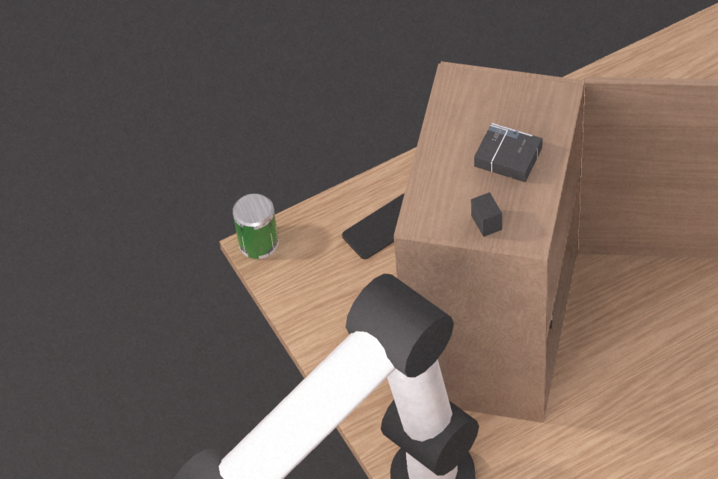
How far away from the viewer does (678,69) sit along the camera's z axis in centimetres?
414.9

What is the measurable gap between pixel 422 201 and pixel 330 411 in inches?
16.00

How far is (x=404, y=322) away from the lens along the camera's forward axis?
3141mm

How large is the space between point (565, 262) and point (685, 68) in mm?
519

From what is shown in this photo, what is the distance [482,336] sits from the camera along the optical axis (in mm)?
3531

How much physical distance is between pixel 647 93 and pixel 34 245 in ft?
6.402

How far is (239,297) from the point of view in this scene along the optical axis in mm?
4899

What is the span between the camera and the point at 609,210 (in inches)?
149.40

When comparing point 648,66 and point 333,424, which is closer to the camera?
point 333,424

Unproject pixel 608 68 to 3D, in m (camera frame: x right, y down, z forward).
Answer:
(0.482, -0.330, 4.162)

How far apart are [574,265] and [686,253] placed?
0.204 meters

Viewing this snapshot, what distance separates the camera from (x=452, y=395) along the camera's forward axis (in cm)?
370.3

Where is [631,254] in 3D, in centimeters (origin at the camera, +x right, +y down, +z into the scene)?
(49.3, 2.6, 389.7)

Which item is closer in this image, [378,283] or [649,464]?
[378,283]

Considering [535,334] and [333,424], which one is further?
[535,334]

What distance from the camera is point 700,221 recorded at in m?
3.799

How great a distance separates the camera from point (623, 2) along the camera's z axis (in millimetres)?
5347
